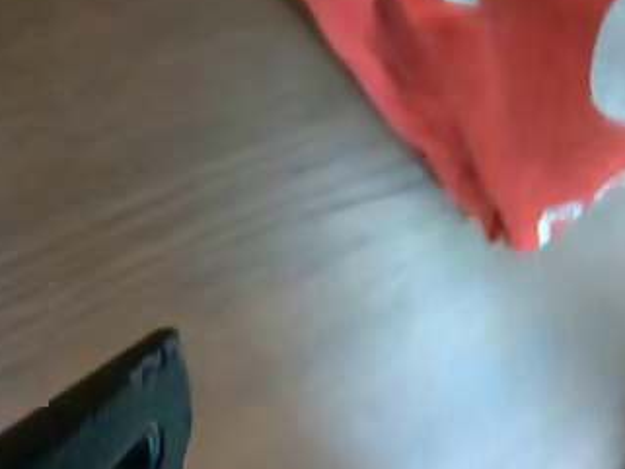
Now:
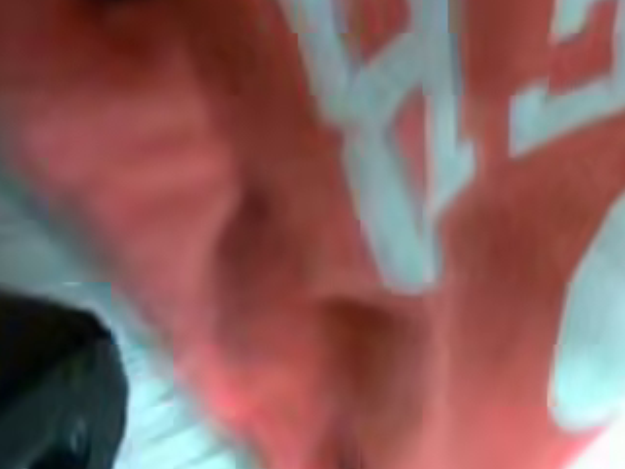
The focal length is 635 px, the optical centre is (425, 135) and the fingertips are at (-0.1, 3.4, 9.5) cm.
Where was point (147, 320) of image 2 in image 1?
[340, 59]
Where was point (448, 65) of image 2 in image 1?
out of view
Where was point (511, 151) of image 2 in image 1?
out of view
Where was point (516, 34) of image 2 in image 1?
out of view
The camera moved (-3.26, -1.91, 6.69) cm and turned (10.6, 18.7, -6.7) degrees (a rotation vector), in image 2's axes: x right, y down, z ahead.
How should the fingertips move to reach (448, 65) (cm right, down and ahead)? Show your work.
Same point in image 1: out of view, so can't triangulate
Estimated depth ≈ 8.4 cm
Right of the camera = (x − centre x) × depth ÷ focal length = (448 − 425) × 8.4 ÷ 635 = 0.3 cm
Down from the camera = (y − centre y) × depth ÷ focal length = (65 − 135) × 8.4 ÷ 635 = -0.9 cm
Offset = (right, down, depth) − fingertips = (0.3, -0.9, 8.4) − (-0.1, 3.4, 9.5) = (0.4, -4.3, -1.1) cm
Is that point where the fingertips would close? no
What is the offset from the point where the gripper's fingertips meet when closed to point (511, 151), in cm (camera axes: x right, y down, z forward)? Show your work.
Same point in image 1: out of view, so can't triangulate
Estimated depth ≈ 10.0 cm
Right of the camera = (x − centre x) × depth ÷ focal length = (511 − 425) × 10.0 ÷ 635 = 1.4 cm
Down from the camera = (y − centre y) × depth ÷ focal length = (151 − 135) × 10.0 ÷ 635 = 0.3 cm
Offset = (right, down, depth) − fingertips = (1.4, 0.3, 10.0) − (-0.1, 3.4, 9.5) = (1.5, -3.1, 0.5) cm
Is that point where the fingertips would close? no
